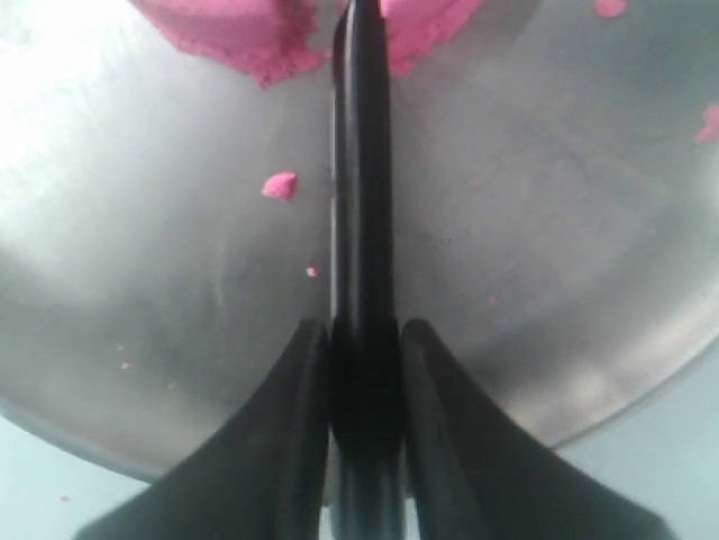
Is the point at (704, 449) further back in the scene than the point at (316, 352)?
yes
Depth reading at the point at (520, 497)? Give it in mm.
62
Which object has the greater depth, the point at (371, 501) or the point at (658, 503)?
point at (658, 503)
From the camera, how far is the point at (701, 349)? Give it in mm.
150
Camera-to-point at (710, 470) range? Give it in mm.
165
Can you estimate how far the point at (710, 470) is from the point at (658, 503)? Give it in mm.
18
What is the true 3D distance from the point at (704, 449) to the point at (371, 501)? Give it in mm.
116
